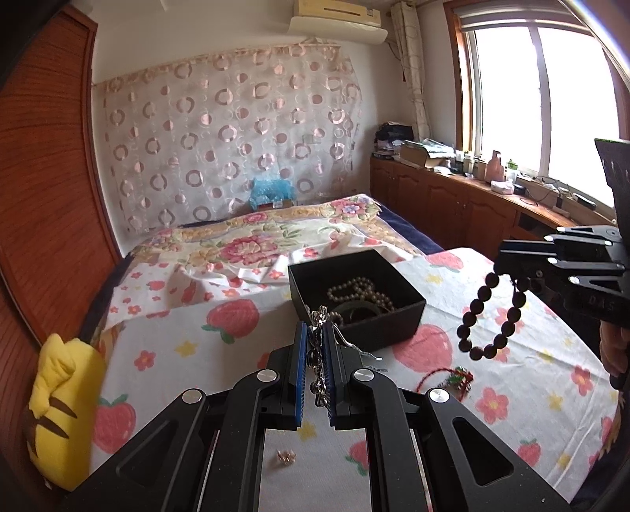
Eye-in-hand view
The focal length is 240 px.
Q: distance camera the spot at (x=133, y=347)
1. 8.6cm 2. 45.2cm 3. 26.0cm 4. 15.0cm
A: 3
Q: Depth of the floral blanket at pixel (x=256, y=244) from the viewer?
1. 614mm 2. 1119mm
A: 2
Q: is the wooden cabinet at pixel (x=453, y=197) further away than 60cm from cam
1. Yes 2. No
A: 1
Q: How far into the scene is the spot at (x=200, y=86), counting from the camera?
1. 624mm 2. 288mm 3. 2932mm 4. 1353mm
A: 4
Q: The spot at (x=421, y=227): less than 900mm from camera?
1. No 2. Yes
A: 1
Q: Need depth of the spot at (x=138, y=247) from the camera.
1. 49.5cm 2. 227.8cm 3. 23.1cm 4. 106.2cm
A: 4
